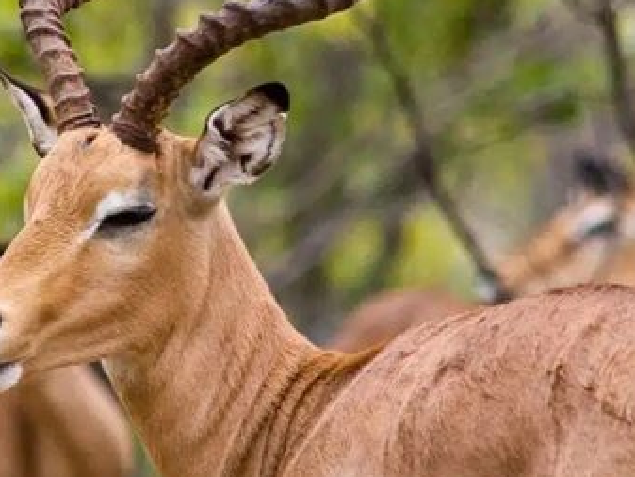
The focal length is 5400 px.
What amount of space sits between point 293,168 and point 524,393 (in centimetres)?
1632

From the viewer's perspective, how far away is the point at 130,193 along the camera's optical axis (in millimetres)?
10437

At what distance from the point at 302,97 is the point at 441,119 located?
2.61 meters

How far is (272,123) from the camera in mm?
10665

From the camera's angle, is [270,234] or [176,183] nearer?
[176,183]

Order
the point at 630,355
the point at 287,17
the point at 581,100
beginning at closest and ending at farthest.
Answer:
the point at 630,355
the point at 287,17
the point at 581,100

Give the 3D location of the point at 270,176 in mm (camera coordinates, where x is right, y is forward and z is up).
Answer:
(-223, 25595, 295)

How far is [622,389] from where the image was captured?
8.85 meters

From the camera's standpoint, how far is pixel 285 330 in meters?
11.3

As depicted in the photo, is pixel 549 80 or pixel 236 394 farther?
pixel 549 80

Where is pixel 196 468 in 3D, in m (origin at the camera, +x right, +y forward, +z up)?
(-0.25, 11.05, -0.47)

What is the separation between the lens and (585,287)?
31.9 feet

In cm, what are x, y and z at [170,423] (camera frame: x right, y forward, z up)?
(-30, 1101, -38)

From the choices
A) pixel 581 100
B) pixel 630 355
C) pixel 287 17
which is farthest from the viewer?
pixel 581 100

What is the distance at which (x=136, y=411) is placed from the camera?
36.3ft

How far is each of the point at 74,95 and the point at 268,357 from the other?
692 millimetres

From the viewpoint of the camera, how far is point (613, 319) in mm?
9213

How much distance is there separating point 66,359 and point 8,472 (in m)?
8.54

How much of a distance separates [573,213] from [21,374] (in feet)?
43.7

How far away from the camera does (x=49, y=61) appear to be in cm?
1112

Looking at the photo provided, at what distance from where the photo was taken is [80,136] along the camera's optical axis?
34.9ft

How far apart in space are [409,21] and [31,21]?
10989 mm

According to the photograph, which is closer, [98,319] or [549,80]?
[98,319]
